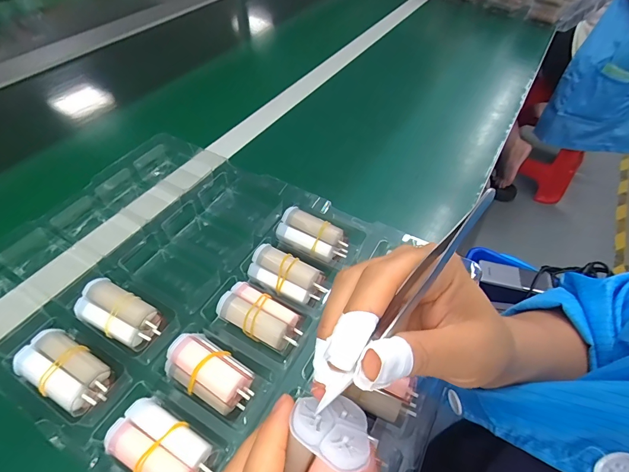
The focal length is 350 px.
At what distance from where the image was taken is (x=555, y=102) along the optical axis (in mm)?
1341

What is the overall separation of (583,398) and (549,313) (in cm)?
11.2

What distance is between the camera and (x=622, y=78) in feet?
4.110

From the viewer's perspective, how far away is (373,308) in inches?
5.84

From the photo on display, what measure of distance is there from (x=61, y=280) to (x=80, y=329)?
0.082 metres

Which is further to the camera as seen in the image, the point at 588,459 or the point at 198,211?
the point at 198,211

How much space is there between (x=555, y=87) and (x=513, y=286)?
107.7 centimetres

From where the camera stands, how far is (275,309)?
28.9 cm

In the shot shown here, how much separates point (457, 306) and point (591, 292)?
179mm

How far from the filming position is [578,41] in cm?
150.6

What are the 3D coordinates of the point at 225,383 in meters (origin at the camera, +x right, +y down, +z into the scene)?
(-0.063, 0.105, 0.252)

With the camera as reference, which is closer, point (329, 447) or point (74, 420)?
point (329, 447)

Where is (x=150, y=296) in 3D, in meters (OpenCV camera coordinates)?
(-0.150, 0.055, 0.325)

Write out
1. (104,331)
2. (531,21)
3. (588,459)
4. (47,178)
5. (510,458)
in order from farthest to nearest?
(47,178) → (531,21) → (104,331) → (510,458) → (588,459)

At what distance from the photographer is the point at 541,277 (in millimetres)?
641

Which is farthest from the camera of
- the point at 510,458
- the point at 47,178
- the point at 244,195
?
the point at 47,178

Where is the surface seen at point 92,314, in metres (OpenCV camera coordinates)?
(-0.180, 0.064, 0.287)

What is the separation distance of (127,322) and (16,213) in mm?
1403

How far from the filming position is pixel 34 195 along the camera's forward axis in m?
1.330

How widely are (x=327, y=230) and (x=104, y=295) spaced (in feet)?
0.648

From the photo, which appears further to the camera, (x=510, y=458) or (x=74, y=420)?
(x=74, y=420)

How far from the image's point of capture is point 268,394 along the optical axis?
27.4 centimetres

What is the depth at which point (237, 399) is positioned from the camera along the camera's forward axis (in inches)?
9.87
